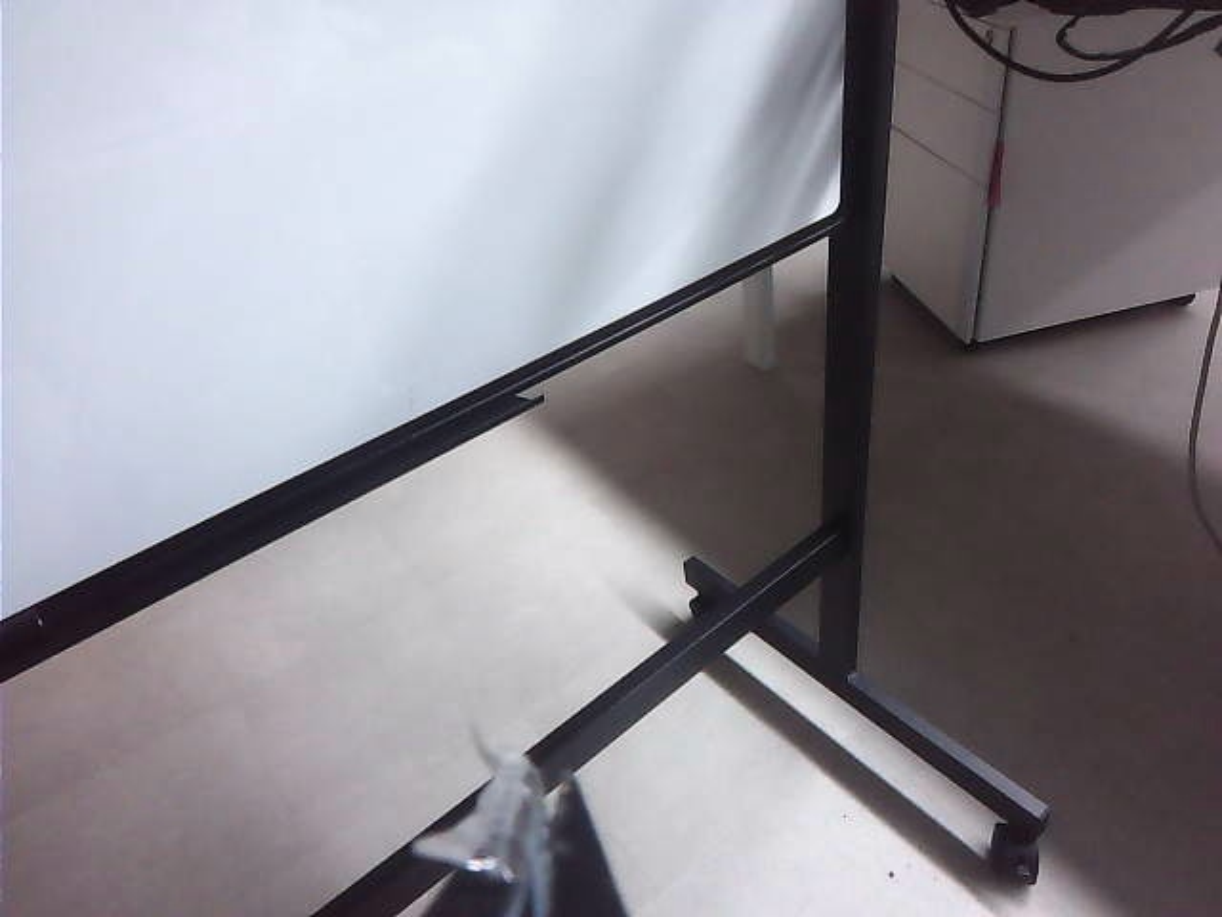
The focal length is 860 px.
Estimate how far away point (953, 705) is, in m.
1.112
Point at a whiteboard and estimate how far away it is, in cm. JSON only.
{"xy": [298, 220], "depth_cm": 42.3}
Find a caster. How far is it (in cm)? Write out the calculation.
Position in the image: (1012, 849)
Endpoints: (990, 853), (1037, 853)
Span in the image = 1037 − 990 = 47 px
Physical span ≈ 4.7 cm
Distance from the camera = focal length × physical span ÷ span in the image = 860 × 4.7 ÷ 47 = 86.0 cm
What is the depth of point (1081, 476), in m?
1.431
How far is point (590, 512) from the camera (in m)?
1.522
